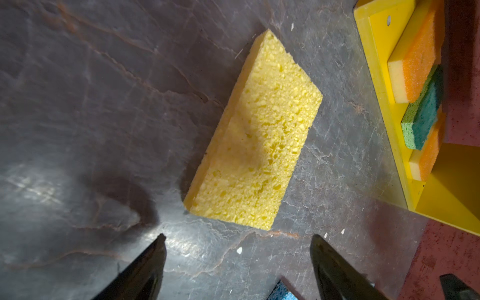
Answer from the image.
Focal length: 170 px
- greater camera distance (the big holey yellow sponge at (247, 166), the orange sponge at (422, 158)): The orange sponge.
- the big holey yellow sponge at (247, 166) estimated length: 4.6 inches.
